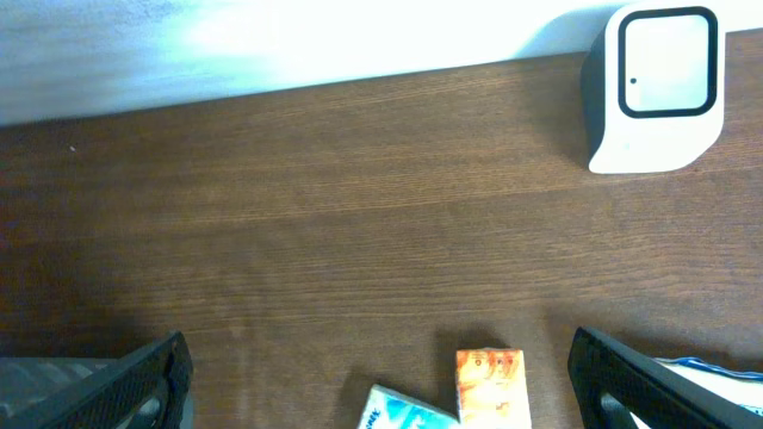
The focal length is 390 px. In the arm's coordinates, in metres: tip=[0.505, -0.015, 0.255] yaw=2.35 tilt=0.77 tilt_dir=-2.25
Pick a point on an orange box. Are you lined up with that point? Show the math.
Orange box: at (489, 380)
Spot straight below the gripper: (415, 343)
Gap right in the picture ~ 0.059 m
Gap up in the picture ~ -0.029 m
Picture right, in the arm's axes = (cos(yaw), sin(yaw)) = (cos(2.35), sin(2.35)) = (-0.703, 0.711)
Picture up, in the arm's axes = (-sin(yaw), cos(yaw)) = (-0.711, -0.703)
Move = gap right * picture right + gap up * picture up = 0.059 * (-0.703, 0.711) + (-0.029) * (-0.711, -0.703) = (-0.021, 0.062) m
New position = tip + move = (0.505, -0.015) + (-0.021, 0.062) = (0.484, 0.047) m
Distance to move = sqrt((-0.021)**2 + 0.062**2) = 0.065 m
Lined up (within 0.02 m)? 0.065 >= 0.02, so no
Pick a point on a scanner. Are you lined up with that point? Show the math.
Scanner: at (655, 88)
Spot straight below the gripper: (415, 343)
Gap right in the picture ~ 0.201 m
Gap up in the picture ~ 0.196 m
Picture right, in the arm's axes = (cos(yaw), sin(yaw)) = (cos(2.35), sin(2.35)) = (-0.703, 0.711)
Picture up, in the arm's axes = (-sin(yaw), cos(yaw)) = (-0.711, -0.703)
Move = gap right * picture right + gap up * picture up = 0.201 * (-0.703, 0.711) + 0.196 * (-0.711, -0.703) = (-0.281, 0.005) m
New position = tip + move = (0.505, -0.015) + (-0.281, 0.005) = (0.224, -0.010) m
Distance to move = sqrt((-0.281)**2 + 0.005**2) = 0.281 m
Lined up (within 0.02 m)? 0.281 >= 0.02, so no
